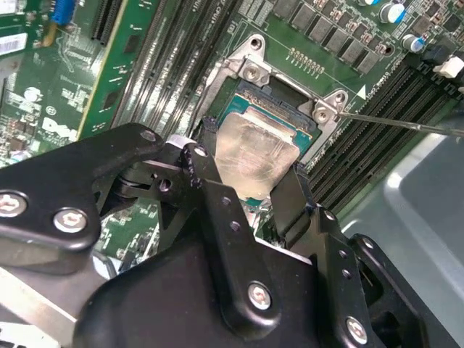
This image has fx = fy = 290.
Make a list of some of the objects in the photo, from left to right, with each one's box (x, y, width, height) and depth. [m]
- green computer motherboard: [0, 0, 464, 264], 0.151 m
- green circuit board: [0, 0, 50, 57], 0.111 m
- black RAM slot: [310, 63, 141, 150], 0.181 m
- silver cylindrical capacitor: [379, 3, 27, 21], 0.131 m
- silver cylindrical capacitor: [402, 34, 23, 19], 0.139 m
- white connector: [433, 57, 31, 21], 0.136 m

